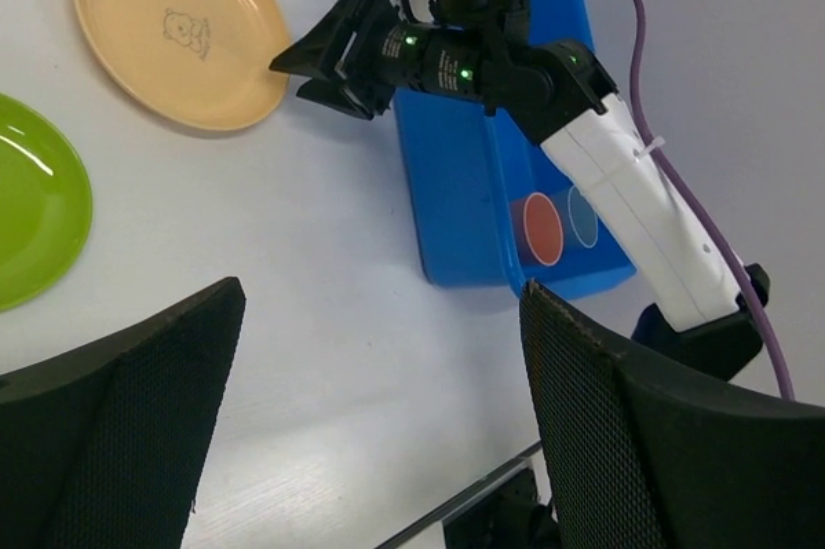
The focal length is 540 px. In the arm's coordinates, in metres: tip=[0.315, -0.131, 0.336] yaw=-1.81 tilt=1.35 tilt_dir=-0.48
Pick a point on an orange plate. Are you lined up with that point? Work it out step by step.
Orange plate: pixel (183, 24)
Where the gripper would land if lowered vertically: (40, 364)
Error right in the image: about 0.046 m
Error up in the image: about 0.302 m
Image right, in the arm's axes = (cos(yaw), sin(yaw)) = (cos(-1.81), sin(-1.81)) = (-0.237, -0.972)
Image up, in the arm's axes = (-sin(yaw), cos(yaw)) = (0.972, -0.237)
Move = error right * image right + error up * image up = 0.046 * (-0.237, -0.972) + 0.302 * (0.972, -0.237) = (0.283, -0.116) m
Goal = tip + move = (0.315, -0.131) + (0.283, -0.116) = (0.598, -0.247) m
Distance to move = sqrt(0.283^2 + (-0.116)^2) = 0.306 m
Lined up (within 0.02 m)? 0.306 >= 0.02, so no
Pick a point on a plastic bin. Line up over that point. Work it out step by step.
Plastic bin: pixel (471, 164)
Where the gripper would land if lowered vertically: (40, 364)
Error right in the image: about 0.330 m
Error up in the image: about 0.231 m
Image right, in the arm's axes = (cos(yaw), sin(yaw)) = (cos(-1.81), sin(-1.81)) = (-0.237, -0.972)
Image up, in the arm's axes = (-sin(yaw), cos(yaw)) = (0.972, -0.237)
Move = error right * image right + error up * image up = 0.330 * (-0.237, -0.972) + 0.231 * (0.972, -0.237) = (0.146, -0.376) m
Goal = tip + move = (0.315, -0.131) + (0.146, -0.376) = (0.461, -0.507) m
Distance to move = sqrt(0.146^2 + (-0.376)^2) = 0.403 m
Lined up before the move (within 0.02 m)? 0.403 >= 0.02, so no
